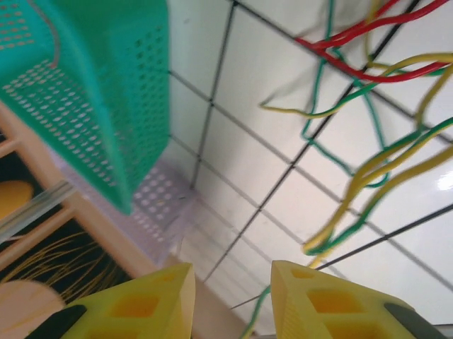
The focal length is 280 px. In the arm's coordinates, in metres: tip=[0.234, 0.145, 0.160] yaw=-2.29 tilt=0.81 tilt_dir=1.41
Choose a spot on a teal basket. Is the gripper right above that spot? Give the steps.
Teal basket: pixel (92, 98)
Where the gripper would land: (391, 88)
Offset right in the image ≈ -0.149 m
Offset up in the image ≈ -0.012 m
Image right, in the arm's axes = (cos(yaw), sin(yaw)) = (cos(-2.29), sin(-2.29)) = (-0.659, -0.752)
Image up, in the arm's axes = (-sin(yaw), cos(yaw)) = (0.752, -0.659)
Move = offset right * image right + offset up * image up = -0.149 * (-0.659, -0.752) + (-0.012) * (0.752, -0.659) = (0.089, 0.120) m
New position = tip + move = (0.234, 0.145) + (0.089, 0.120) = (0.323, 0.265) m
Distance to move = sqrt(0.089^2 + 0.120^2) = 0.149 m
Lined up (within 0.02 m)? 0.149 >= 0.02, so no
